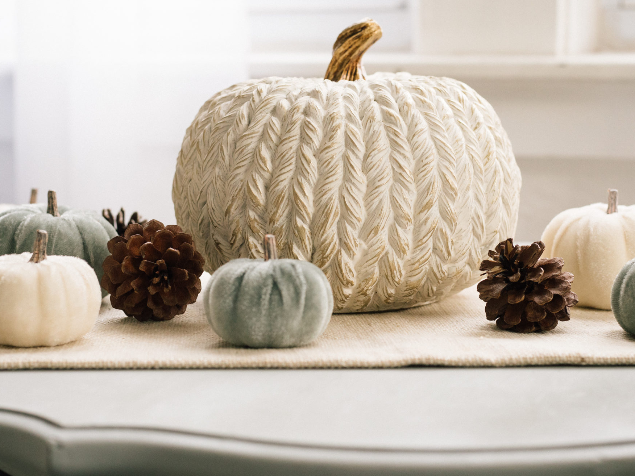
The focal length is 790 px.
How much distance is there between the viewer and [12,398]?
51 cm

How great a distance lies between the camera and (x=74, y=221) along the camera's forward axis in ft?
2.44

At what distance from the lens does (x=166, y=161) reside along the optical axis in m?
1.46

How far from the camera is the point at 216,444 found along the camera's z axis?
433mm

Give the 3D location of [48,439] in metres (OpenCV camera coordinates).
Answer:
(-0.15, 0.11, 0.45)

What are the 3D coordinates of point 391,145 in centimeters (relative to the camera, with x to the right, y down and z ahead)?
(7, -8, 69)

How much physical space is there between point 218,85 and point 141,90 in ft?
0.48

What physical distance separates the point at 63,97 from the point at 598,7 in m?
1.02

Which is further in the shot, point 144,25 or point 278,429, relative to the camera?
point 144,25

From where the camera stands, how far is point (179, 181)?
0.78m

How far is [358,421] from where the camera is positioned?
468 millimetres

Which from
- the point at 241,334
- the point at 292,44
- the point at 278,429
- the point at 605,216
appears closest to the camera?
the point at 278,429

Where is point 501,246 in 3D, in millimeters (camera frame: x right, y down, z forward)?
(157, 7, 667)

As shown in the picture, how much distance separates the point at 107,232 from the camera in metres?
0.77

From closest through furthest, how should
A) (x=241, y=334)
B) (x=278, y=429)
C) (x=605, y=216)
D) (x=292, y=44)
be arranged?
1. (x=278, y=429)
2. (x=241, y=334)
3. (x=605, y=216)
4. (x=292, y=44)

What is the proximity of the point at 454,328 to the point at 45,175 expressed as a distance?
1032 millimetres

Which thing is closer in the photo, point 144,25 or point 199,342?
point 199,342

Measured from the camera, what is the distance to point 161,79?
4.66ft

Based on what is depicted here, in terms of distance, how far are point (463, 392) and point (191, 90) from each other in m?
1.01

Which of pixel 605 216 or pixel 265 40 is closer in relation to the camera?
pixel 605 216

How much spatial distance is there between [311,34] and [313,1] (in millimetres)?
70

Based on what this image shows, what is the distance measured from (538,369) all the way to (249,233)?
27cm

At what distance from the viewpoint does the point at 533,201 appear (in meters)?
1.39
